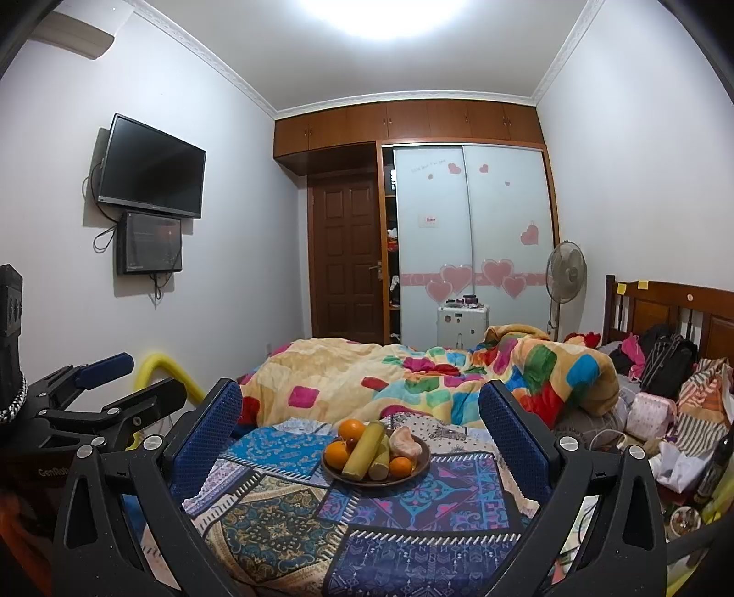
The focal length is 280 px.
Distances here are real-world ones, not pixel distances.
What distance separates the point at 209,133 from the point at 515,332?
2.173 metres

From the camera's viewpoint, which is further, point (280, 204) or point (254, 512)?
point (280, 204)

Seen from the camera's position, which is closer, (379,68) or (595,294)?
(595,294)

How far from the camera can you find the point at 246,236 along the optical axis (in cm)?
205.0

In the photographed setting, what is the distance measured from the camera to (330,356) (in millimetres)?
1090

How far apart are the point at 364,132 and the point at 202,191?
57.32 inches

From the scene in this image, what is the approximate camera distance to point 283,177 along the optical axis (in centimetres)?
262.4

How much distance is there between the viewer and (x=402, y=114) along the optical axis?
6.806 ft

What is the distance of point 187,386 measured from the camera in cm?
135.3

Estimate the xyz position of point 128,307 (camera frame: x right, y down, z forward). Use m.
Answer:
(-1.088, 0.013, 1.019)

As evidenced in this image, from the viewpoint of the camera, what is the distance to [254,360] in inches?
84.73

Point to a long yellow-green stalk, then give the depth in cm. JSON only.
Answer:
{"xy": [365, 448], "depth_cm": 40.9}

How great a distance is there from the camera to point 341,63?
1598mm

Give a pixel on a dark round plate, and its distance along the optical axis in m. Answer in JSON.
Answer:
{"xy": [423, 462], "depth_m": 0.423}

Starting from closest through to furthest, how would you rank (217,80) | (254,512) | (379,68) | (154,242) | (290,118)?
1. (254,512)
2. (154,242)
3. (217,80)
4. (379,68)
5. (290,118)

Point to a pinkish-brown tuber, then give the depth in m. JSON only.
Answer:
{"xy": [405, 441], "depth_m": 0.454}

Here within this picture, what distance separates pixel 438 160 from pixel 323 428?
2.234m

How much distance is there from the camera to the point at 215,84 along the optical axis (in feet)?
4.524

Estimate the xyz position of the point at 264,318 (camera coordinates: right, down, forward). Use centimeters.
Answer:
(-80.6, 11.8, 234.4)

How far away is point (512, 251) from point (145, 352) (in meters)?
2.590
